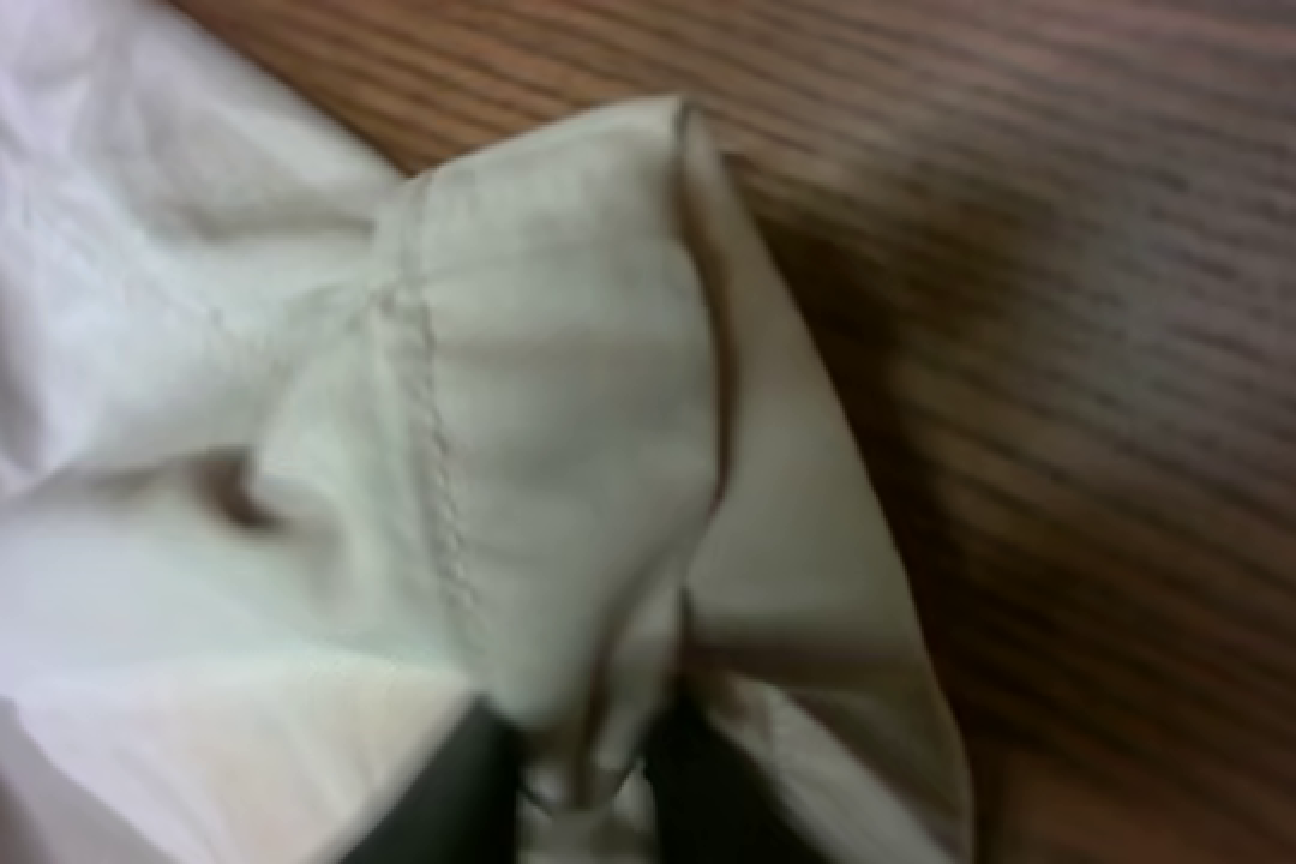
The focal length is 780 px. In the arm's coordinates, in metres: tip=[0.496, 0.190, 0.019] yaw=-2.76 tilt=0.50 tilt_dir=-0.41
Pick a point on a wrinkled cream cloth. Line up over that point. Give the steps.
Wrinkled cream cloth: at (327, 445)
Spot straight below the gripper: (581, 714)
Gap right in the picture ≈ -0.046 m
Gap up in the picture ≈ 0.029 m
Picture right, in the arm's axes = (cos(yaw), sin(yaw)) = (cos(-2.76), sin(-2.76)) = (-0.928, -0.372)
Picture up, in the arm's axes = (-sin(yaw), cos(yaw)) = (0.372, -0.928)
Move = gap right · picture right + gap up · picture up = -0.046 · (-0.928, -0.372) + 0.029 · (0.372, -0.928) = (0.053, -0.010) m
Goal = tip + move = (0.496, 0.190) + (0.053, -0.010) = (0.549, 0.180) m
Length of the move = √(0.053² + (-0.010)²) = 0.054 m
Lined up before the move (within 0.02 m)? 0.054 ≥ 0.02, so no
